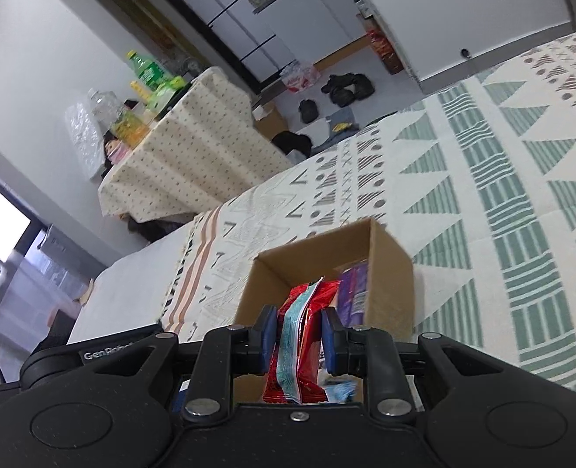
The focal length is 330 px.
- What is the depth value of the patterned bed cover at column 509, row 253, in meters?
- 0.262 m
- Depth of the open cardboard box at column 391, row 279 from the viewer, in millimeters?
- 257 mm
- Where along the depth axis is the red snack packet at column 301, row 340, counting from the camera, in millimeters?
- 121 mm
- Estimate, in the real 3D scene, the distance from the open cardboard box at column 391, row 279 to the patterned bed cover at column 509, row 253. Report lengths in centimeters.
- 12.9 cm
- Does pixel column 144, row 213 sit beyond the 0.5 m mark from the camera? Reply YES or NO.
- YES
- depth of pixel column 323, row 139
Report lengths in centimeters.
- 166.6 cm
